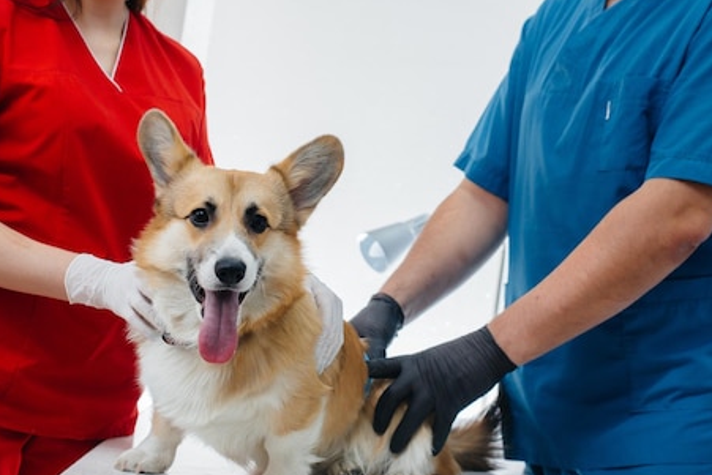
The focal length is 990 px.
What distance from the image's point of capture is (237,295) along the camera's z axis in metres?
1.28

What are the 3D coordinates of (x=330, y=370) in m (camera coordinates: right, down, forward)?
(-0.04, 0.19, 1.41)

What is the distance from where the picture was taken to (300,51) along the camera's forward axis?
124 inches

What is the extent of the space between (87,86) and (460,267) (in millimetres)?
738

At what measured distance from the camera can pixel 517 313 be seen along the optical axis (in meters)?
1.46

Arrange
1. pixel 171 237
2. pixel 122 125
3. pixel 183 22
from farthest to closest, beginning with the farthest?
pixel 183 22 → pixel 122 125 → pixel 171 237

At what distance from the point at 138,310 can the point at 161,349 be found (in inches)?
2.8

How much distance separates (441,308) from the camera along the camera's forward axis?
3129 millimetres

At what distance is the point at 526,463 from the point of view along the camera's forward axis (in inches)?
65.1

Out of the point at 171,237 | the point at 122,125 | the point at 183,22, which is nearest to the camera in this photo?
the point at 171,237

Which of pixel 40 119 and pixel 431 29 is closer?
pixel 40 119

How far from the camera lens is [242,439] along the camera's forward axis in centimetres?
135

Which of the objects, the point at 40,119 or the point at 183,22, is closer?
the point at 40,119

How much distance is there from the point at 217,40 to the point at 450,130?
801 mm

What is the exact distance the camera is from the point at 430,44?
3138mm

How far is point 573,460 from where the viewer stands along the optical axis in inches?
60.4

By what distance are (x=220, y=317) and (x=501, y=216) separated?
738 mm

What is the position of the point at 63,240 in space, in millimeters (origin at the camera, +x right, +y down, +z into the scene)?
(-466, 5, 1571)

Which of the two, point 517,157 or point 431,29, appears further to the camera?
point 431,29

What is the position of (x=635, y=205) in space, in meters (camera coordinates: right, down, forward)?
(0.39, -0.04, 1.39)

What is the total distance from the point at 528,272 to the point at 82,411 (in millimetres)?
760

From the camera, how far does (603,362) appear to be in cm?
152

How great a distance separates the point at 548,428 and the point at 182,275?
2.10 feet
